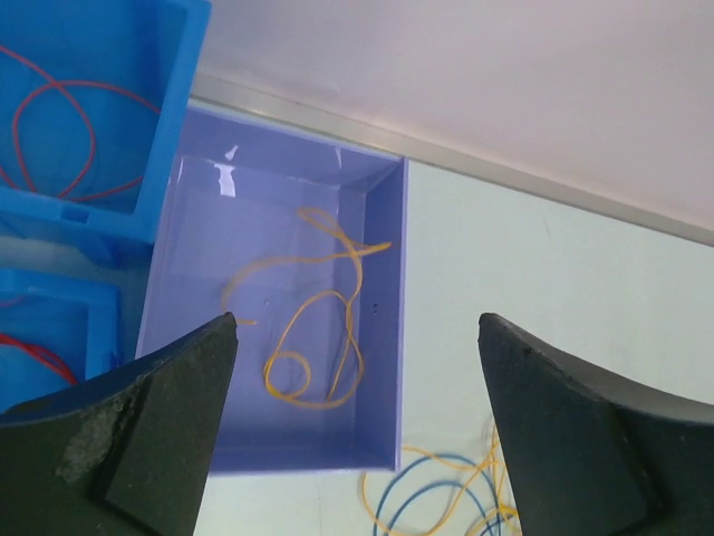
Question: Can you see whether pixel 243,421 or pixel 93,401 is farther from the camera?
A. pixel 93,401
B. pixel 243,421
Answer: B

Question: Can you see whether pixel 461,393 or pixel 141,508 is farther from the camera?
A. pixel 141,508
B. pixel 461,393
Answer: B

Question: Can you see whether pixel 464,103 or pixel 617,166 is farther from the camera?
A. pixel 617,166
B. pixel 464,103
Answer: A

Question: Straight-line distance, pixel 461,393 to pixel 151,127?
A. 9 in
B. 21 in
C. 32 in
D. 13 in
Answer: D

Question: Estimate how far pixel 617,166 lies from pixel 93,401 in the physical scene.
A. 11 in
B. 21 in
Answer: B

